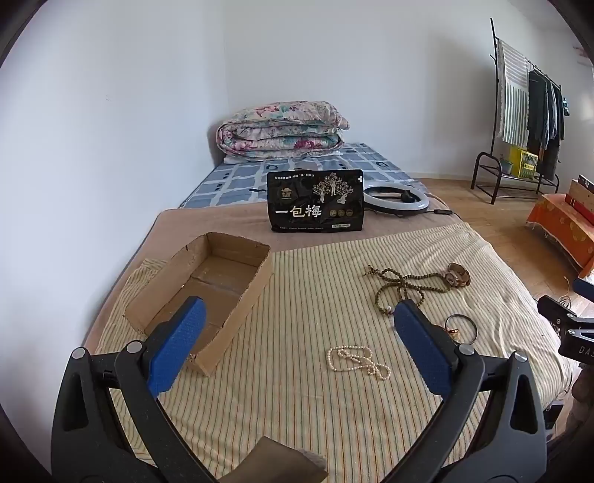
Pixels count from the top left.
From which side should air be blown at the clothes rack at (x=487, y=168) to move it away from the photo's middle, left or right?
Left.
If a grasp were aimed at the exact centre of this view, on which side of the clothes rack at (x=487, y=168) would the gripper close, left or right?
Left.
